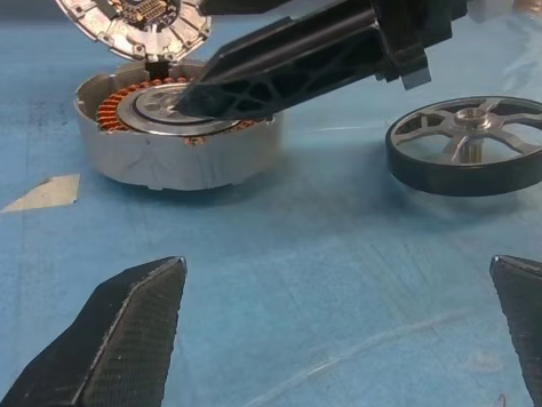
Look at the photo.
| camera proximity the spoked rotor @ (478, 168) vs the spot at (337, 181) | spoked rotor @ (478, 168) |
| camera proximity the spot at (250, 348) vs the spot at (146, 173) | spot at (250, 348) |
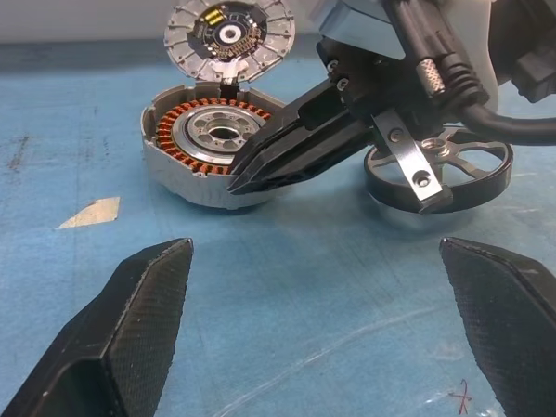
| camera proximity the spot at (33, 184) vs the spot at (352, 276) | spot at (352, 276) |
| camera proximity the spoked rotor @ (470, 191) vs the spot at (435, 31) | spot at (435, 31) |
